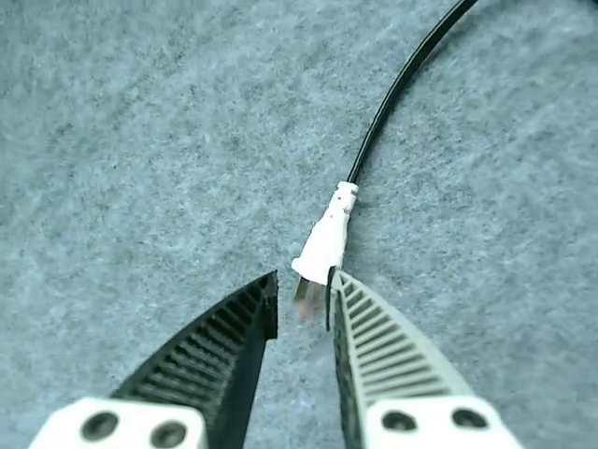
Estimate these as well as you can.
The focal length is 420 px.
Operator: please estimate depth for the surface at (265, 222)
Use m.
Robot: The surface at (265, 222) has a depth from the camera of 0.173 m.
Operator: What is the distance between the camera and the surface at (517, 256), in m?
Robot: From the viewpoint of this photo, the surface at (517, 256) is 0.149 m away.
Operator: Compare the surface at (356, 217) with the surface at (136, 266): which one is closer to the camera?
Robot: Looking at the surface at (356, 217) and the surface at (136, 266), the camera sits closer to the surface at (356, 217).
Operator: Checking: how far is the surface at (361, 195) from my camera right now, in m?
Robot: The surface at (361, 195) lies at roughly 0.162 m from the camera.
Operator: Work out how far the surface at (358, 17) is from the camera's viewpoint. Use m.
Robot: Judging by eye, the surface at (358, 17) is 0.157 m from the camera.
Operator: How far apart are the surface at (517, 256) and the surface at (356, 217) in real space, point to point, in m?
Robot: In the real scene, the surface at (517, 256) and the surface at (356, 217) are separated by 0.058 m, point to point.
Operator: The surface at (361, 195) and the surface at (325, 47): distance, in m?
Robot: The distance from the surface at (361, 195) to the surface at (325, 47) is 0.058 m.
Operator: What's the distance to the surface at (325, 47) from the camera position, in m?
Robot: The picture puts the surface at (325, 47) at a depth of 0.160 m.
